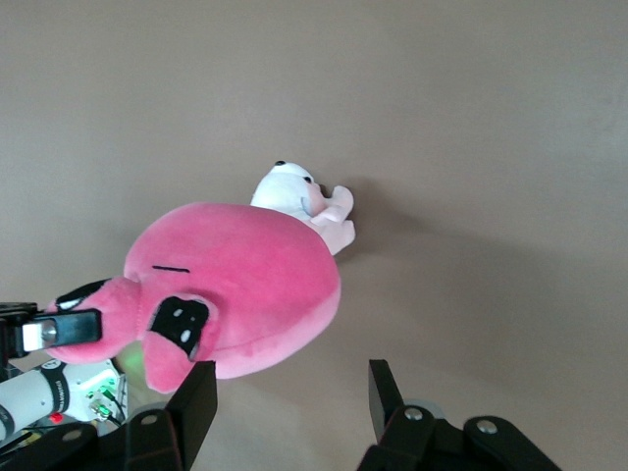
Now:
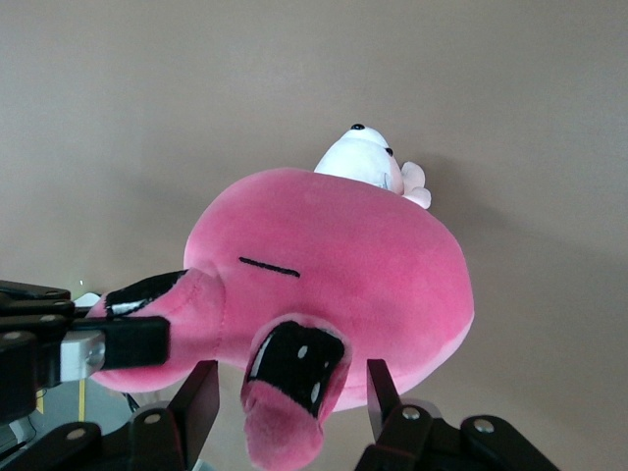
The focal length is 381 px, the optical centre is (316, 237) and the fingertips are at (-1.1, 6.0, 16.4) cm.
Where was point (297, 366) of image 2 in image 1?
[172, 320]
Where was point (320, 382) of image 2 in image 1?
[189, 330]
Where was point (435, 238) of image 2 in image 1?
[294, 238]
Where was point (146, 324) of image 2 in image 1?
[83, 313]
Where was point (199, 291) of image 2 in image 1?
[120, 289]
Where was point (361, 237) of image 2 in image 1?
[233, 242]
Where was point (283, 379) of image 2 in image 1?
[162, 328]
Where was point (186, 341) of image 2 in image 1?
[114, 324]
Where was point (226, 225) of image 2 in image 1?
[144, 246]
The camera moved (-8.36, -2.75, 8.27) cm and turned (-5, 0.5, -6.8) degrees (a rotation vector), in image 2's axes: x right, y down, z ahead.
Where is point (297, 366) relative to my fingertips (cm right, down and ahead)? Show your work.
Match in image 1: (172, 320)
Lens distortion: small
With the camera's turn undone = (172, 320) rotated by (5, -0.5, 6.8) degrees = (163, 268)
Shift in x = 163 - 297 = -134 px
Pixels from centre = 163 - 316 = -153 px
Depth = (focal length · move right - pixels from centre · move ahead) / shift = (381 · (-8.36) - (-153) · 8.27) / (-134) = (-3185.16 - (-1265.31)) / (-134) = -1919.85 / (-134) = 14.3 cm
Right of the camera = (x - centre x) · depth / focal length = (297 - 316) · 14.3 / 381 = -0.7 cm
Down from the camera = (y - centre y) · depth / focal length = (366 - 237) · 14.3 / 381 = 4.8 cm
From the fingertips = (right, down, depth) - fingertips = (-0.7, 4.8, 14.3) - (-1.1, 6.0, 16.4) = (0.4, -1.2, -2.1) cm
Between the fingers? maybe
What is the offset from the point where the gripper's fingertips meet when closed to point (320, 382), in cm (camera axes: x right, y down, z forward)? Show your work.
Match in image 1: (189, 330)
Lens distortion: small
With the camera's turn undone = (189, 330) rotated by (5, -0.5, 6.8) degrees = (179, 280)
Shift in x = 179 - 320 = -141 px
Pixels from centre = 179 - 316 = -137 px
Depth = (focal length · move right - pixels from centre · move ahead) / shift = (381 · (-8.36) - (-137) · 8.27) / (-141) = (-3185.16 - (-1132.99)) / (-141) = -2052.17 / (-141) = 14.6 cm
Right of the camera = (x - centre x) · depth / focal length = (320 - 316) · 14.6 / 381 = 0.2 cm
Down from the camera = (y - centre y) · depth / focal length = (382 - 237) · 14.6 / 381 = 5.6 cm
From the fingertips = (right, down, depth) - fingertips = (0.2, 5.6, 14.6) - (-1.1, 6.0, 16.4) = (1.3, -0.4, -1.8) cm
Between the fingers? yes
